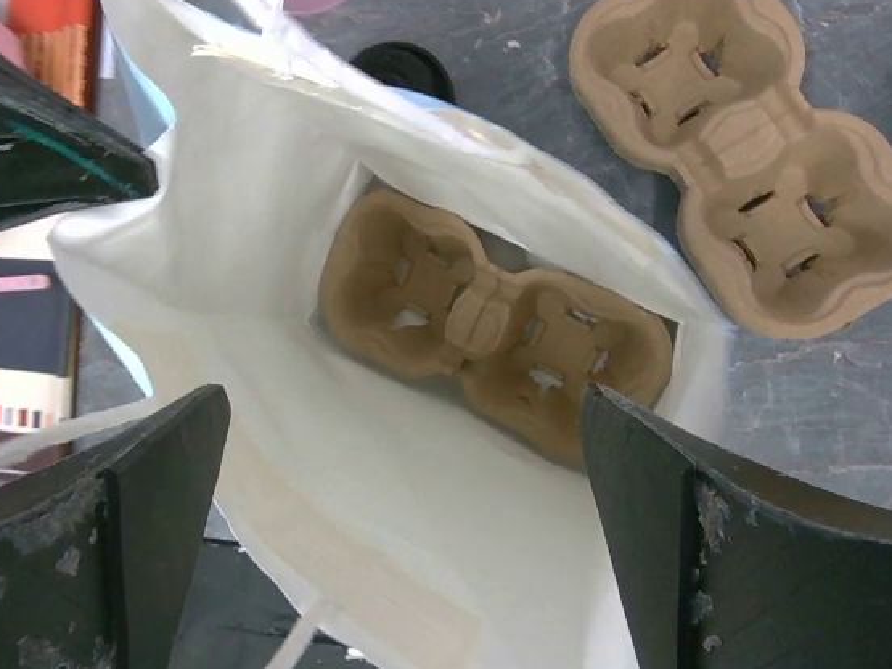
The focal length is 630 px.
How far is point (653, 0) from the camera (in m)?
0.342
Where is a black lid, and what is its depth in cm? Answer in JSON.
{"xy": [400, 63], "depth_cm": 41.8}
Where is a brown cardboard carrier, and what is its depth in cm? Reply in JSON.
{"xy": [804, 214], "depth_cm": 35.3}
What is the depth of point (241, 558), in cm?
46.1
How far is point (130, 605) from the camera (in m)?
0.098
